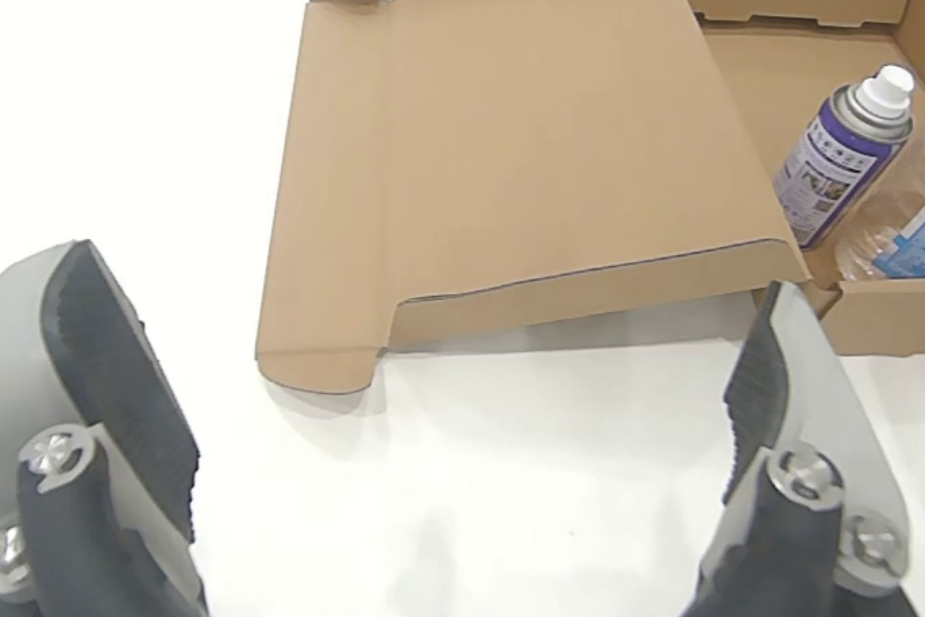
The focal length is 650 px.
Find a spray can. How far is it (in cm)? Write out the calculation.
Pixel: (847, 161)
Opposite edges: (810, 120), (877, 177)
Size in the image = sqrt((877 - 810)^2 + (177 - 120)^2) = 88 px
True size: about 4.6 cm
Depth = focal length * true size / size in the image = 650 * 4.6 / 88 = 34.0 cm
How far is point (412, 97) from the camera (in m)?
0.43
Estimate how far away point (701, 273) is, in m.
0.28
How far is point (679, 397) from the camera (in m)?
0.33
